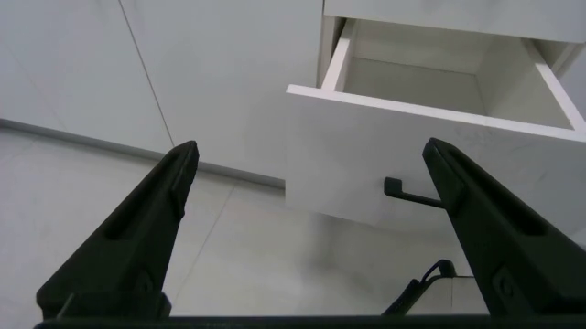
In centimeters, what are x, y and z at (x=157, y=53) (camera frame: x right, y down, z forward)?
(-27.4, -23.8, 60.8)

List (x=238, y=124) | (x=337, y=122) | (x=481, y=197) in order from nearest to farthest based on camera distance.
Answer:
(x=481, y=197) < (x=337, y=122) < (x=238, y=124)

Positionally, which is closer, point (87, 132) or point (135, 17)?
point (135, 17)

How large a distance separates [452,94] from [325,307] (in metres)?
0.542

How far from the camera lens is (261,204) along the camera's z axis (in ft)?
2.740

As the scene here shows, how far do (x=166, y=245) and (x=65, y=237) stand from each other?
896mm

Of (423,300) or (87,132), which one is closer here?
(423,300)

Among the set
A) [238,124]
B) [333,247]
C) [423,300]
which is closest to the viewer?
[423,300]

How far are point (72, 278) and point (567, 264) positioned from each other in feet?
0.374

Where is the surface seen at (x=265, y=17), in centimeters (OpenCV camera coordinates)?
(-4.5, -25.8, 50.6)

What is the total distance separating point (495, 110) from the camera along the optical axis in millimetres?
551

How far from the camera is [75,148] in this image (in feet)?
3.206

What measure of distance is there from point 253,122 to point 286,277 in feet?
1.224

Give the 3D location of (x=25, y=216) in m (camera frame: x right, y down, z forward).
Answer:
(-0.737, 0.128, 0.823)

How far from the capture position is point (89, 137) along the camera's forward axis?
3.047 feet

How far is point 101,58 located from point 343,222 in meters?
0.696

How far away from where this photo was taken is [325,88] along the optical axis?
409 mm

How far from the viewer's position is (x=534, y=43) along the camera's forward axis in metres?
0.506

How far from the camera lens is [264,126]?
0.666 m

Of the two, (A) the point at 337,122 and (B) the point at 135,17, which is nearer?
(A) the point at 337,122

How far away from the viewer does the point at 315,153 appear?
0.392m

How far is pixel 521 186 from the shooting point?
341mm

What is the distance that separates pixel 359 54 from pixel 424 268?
0.546 m
